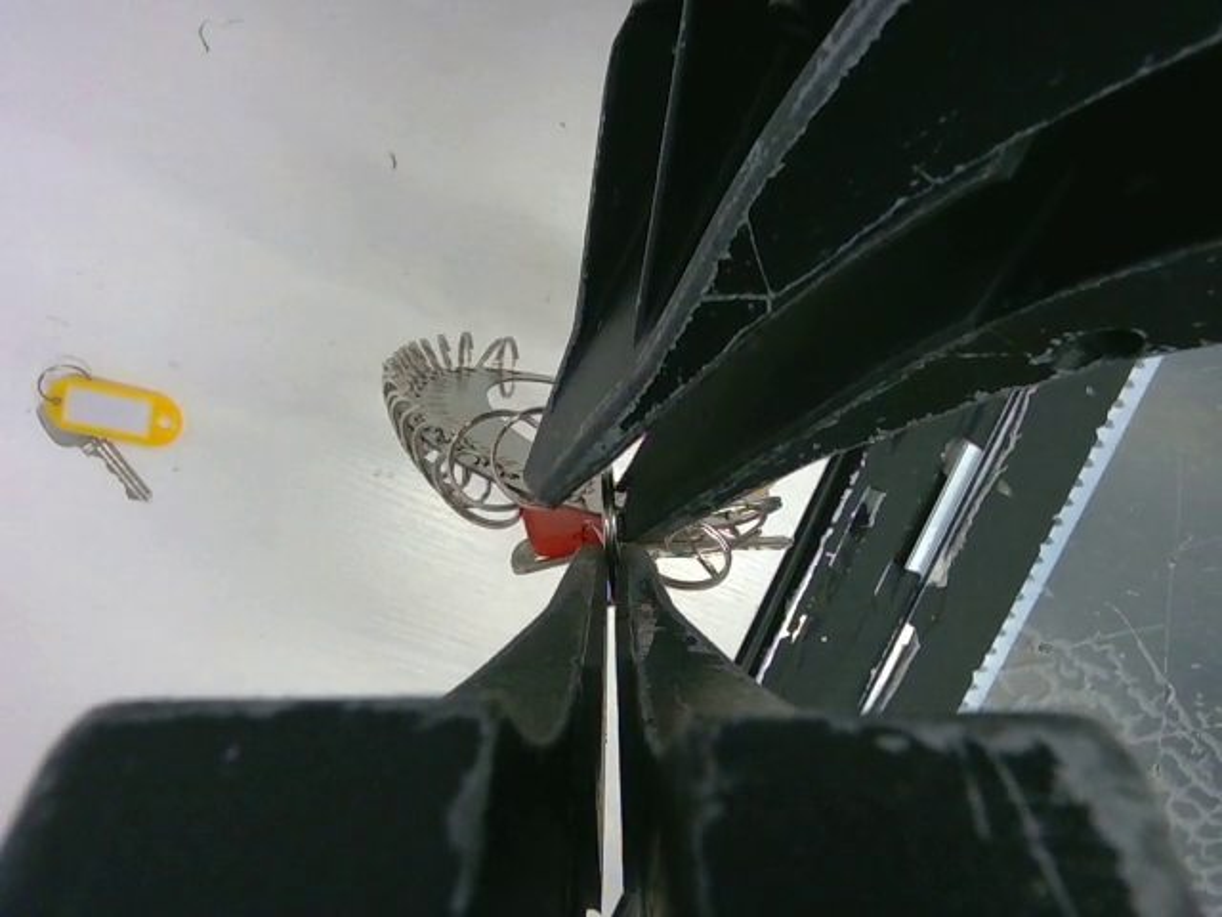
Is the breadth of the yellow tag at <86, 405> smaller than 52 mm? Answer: yes
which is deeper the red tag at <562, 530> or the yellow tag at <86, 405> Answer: the yellow tag
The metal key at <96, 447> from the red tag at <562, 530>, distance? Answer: About 251 mm.
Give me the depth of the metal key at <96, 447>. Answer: 298 mm.
